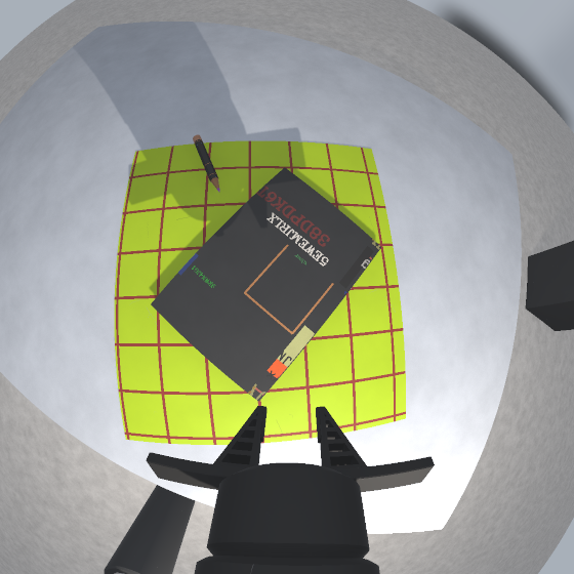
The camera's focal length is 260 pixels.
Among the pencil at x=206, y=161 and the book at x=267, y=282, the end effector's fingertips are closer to the book.
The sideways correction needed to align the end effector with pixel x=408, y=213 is 140 millimeters to the right.
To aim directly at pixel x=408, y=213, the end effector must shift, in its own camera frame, up.
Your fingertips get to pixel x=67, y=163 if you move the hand 308 millimeters to the left, 181 millimeters up and 181 millimeters forward.
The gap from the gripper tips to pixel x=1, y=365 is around 382 millimeters.
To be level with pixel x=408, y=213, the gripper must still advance 203 millimeters.
